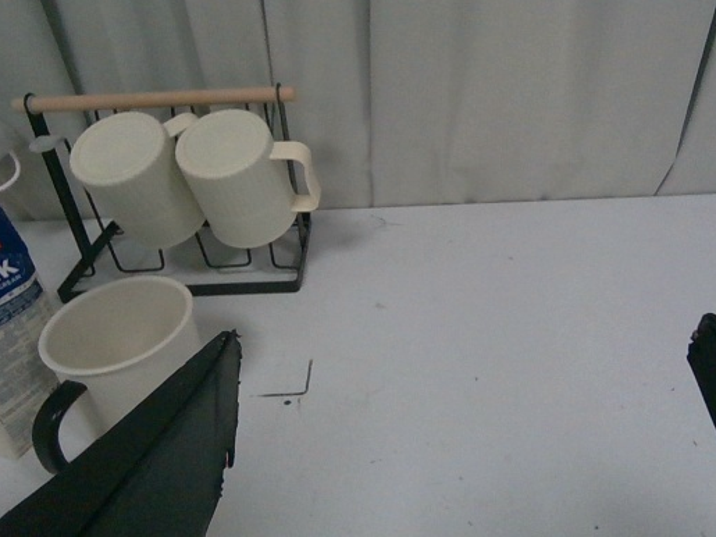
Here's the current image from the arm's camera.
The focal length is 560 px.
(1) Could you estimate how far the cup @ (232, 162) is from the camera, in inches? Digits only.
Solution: 16.5
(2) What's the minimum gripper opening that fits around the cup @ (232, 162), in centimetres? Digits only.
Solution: 9.5
